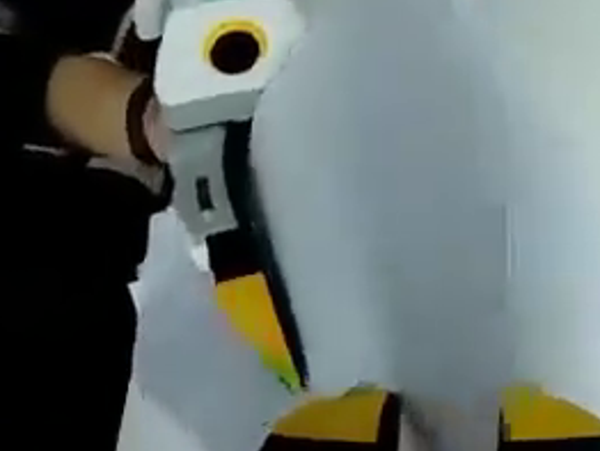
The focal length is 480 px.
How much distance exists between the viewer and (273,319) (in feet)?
0.639

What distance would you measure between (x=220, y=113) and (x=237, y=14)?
1.93 inches

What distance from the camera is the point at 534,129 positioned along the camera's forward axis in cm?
24.9

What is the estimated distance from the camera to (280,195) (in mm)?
206

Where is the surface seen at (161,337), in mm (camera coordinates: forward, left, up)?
(302, 93, -73)

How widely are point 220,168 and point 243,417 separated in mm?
145

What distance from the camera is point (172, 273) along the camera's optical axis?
1.015ft

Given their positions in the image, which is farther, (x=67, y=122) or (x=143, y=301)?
(x=67, y=122)

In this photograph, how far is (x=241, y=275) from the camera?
0.195 m

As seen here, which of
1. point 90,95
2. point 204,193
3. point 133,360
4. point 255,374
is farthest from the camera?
point 90,95

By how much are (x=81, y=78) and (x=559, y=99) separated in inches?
15.20

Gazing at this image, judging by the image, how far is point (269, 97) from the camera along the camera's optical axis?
0.207 m

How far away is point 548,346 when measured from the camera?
0.215 metres

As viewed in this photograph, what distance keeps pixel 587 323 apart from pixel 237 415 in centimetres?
20.1

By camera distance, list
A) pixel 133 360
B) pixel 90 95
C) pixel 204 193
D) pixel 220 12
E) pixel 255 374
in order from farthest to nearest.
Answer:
pixel 90 95, pixel 133 360, pixel 255 374, pixel 204 193, pixel 220 12

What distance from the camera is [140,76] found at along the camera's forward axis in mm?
337

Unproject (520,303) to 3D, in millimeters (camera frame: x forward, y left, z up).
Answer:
(227, -111, -42)

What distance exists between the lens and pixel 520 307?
0.743ft

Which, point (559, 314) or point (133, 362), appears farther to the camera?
point (133, 362)

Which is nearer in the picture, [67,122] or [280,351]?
[280,351]

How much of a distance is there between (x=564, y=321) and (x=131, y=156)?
0.977 feet

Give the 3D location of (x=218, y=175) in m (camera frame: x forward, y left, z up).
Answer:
(0.217, 0.037, 0.022)
